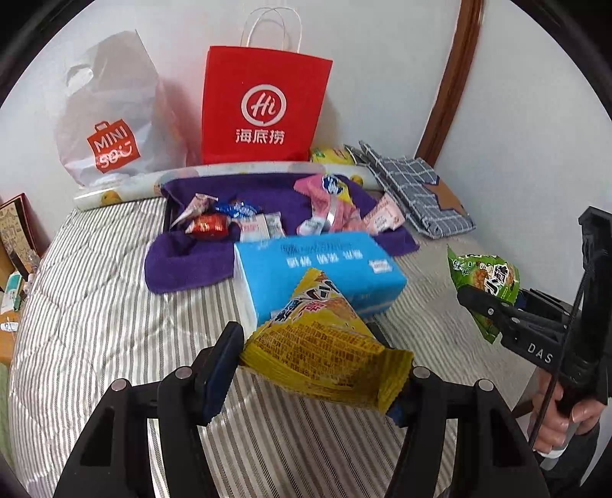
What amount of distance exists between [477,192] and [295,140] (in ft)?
1.792

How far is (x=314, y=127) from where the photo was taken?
0.415 m

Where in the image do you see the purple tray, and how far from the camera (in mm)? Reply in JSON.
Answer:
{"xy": [184, 264], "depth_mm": 210}

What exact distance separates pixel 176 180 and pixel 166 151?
7.4 cm

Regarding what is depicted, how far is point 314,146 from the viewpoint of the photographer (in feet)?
1.753

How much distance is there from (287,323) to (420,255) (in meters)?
0.337

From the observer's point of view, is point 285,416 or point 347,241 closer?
point 285,416

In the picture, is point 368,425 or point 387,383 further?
point 368,425

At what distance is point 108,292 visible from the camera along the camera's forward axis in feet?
0.652

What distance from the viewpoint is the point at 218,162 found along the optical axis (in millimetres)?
408

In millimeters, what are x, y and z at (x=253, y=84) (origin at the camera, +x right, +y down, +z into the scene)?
(-86, -322, 318)

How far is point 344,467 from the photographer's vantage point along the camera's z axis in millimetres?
131

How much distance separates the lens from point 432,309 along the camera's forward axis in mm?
274

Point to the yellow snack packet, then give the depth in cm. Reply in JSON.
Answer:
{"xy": [325, 345], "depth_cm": 8.7}

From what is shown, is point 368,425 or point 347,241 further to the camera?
point 347,241

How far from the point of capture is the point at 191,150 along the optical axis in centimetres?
42.5

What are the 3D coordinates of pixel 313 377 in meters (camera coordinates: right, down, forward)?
(0.004, 0.043, 0.084)

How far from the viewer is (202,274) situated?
226mm

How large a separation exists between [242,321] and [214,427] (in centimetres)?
10.3
